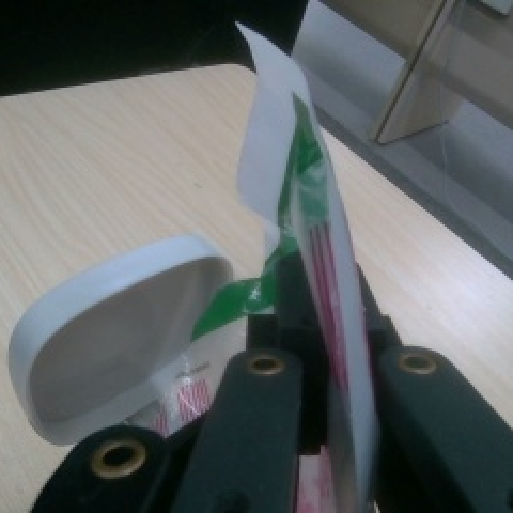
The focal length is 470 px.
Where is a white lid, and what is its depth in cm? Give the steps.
Pixel: (101, 336)
Edge pixels: (14, 390), (219, 287)
Size in the image = sqrt((219 - 14)^2 + (390 - 287)^2) = 229 px
Physical size ≈ 6.9 cm
Distance = focal length * physical size / size in the image = 470 * 6.9 / 229 = 14.2 cm
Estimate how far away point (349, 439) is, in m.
0.070
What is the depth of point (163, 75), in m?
0.533
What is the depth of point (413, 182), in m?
1.648
